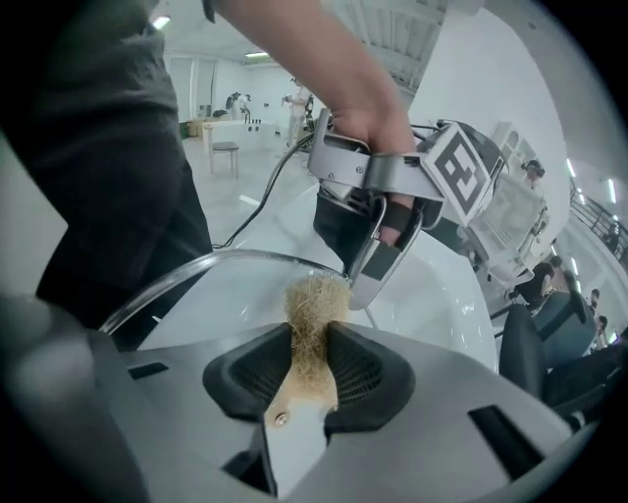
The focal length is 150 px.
Input: I need to know if the spot at 306,204 is closer than 0.1 metres to the camera.
(1) Yes (2) No
Output: 2
Input: I need to know if the spot at 244,267 is closer than 0.2 metres to the camera.
(1) Yes (2) No
Output: 1
Input: I need to know if the spot at 323,136 is closer than 0.08 metres to the camera.
(1) No (2) Yes
Output: 1
Input: I need to know if the spot at 291,355 is closer than 0.05 metres to the camera.
(1) No (2) Yes
Output: 1
Input: I need to know if the spot at 392,271 is closer than 0.2 metres to the camera.
(1) No (2) Yes
Output: 2
Input: I need to know if the spot at 210,128 is closer than 0.7 metres to the camera.
(1) Yes (2) No
Output: 2
